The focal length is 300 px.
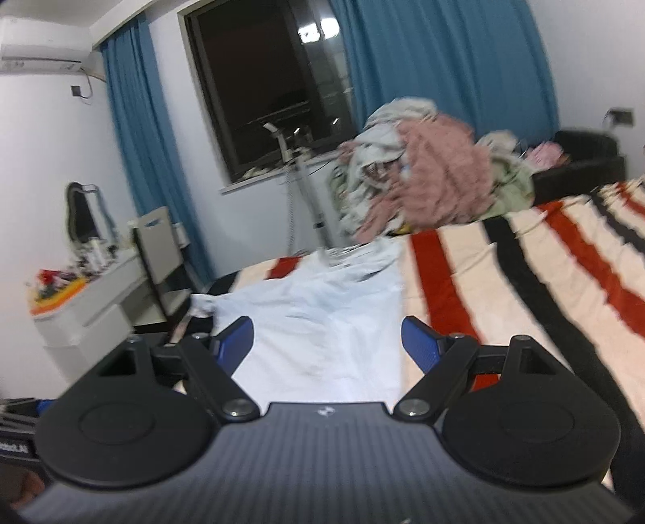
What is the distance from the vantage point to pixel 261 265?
2.960 feet

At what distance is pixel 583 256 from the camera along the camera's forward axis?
19.54 inches

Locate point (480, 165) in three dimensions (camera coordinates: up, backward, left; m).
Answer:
(0.385, -1.212, -0.700)

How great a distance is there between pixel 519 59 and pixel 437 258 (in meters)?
1.75

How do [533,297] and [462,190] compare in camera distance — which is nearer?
[533,297]

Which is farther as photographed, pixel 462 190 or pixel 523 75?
pixel 523 75

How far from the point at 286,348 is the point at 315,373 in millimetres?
93

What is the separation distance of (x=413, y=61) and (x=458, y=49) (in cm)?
30.8

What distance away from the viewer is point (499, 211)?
121.6 cm

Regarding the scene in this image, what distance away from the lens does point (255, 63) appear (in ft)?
5.63

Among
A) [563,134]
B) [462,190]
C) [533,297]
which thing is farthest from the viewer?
[563,134]

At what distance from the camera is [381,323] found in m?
0.52

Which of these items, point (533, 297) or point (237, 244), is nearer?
point (533, 297)

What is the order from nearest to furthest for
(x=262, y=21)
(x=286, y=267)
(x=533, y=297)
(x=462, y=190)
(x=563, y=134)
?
(x=533, y=297)
(x=286, y=267)
(x=462, y=190)
(x=563, y=134)
(x=262, y=21)

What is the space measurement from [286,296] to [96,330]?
99.9 centimetres

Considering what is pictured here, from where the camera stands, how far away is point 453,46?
1.42 metres

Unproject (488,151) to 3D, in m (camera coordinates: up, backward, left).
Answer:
(0.471, -1.237, -0.773)

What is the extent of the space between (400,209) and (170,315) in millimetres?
1289

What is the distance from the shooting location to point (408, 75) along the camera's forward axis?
1.53 m

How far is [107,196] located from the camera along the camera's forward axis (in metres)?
1.60

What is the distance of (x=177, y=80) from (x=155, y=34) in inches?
19.48

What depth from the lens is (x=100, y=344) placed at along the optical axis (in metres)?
0.99

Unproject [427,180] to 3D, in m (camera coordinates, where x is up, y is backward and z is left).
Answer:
(0.293, -1.193, -0.418)
